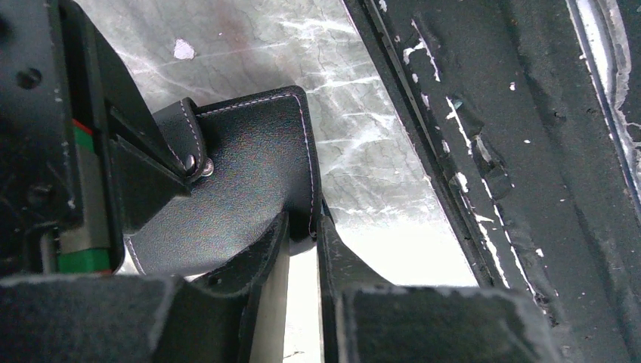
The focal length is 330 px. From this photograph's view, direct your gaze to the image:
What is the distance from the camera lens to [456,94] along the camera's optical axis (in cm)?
13.6

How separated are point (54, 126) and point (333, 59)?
0.11 metres

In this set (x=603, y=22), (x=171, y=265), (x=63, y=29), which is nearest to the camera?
(x=63, y=29)

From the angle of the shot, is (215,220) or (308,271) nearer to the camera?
(215,220)

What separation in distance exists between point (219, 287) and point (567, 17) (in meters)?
0.15

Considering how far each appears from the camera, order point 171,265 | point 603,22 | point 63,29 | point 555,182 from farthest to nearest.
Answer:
point 171,265
point 555,182
point 603,22
point 63,29

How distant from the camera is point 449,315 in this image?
31mm

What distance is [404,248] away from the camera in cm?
16.2

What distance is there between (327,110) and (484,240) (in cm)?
9.6

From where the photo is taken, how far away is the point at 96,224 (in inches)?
2.39

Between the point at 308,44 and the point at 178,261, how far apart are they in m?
0.12

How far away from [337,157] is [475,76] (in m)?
0.07

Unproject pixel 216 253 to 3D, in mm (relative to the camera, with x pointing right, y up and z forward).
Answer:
(-50, -34, 157)

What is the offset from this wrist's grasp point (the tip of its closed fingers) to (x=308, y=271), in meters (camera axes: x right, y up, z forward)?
(0.000, -0.029, 0.024)

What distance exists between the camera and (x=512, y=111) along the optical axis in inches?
5.31

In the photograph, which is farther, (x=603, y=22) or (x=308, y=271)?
(x=308, y=271)

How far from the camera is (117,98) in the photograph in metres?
0.08

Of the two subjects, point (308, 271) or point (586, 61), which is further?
point (308, 271)

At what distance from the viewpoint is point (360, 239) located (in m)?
0.16

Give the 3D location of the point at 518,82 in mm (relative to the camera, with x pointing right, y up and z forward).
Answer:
(81, 41, 131)

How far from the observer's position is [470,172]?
0.14 metres

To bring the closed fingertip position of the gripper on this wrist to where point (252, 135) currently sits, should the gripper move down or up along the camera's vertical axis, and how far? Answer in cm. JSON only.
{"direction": "up", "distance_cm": 3.7}

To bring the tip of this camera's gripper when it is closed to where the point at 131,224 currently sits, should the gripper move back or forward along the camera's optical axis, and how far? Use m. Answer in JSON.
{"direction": "back", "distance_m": 0.072}

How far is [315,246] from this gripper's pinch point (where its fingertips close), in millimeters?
14

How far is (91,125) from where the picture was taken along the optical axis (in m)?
0.07

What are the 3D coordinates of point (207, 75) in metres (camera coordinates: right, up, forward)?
(-0.052, 0.050, 0.150)

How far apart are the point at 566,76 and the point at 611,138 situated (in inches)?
1.27
